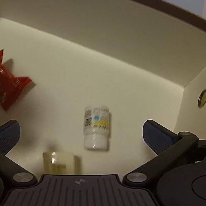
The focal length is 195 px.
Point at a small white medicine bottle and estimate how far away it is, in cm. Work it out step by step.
Position in the image: (97, 127)
Opposite edges: (96, 150), (97, 106)
Span in the image = √((97 - 96)² + (150 - 106)²) = 44 px
True span ≈ 4.7 cm
Depth = focal length · true span / span in the image = 195 · 4.7 / 44 = 20.8 cm
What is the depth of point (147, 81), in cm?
25.0
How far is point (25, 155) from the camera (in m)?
0.205
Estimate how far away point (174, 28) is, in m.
0.173
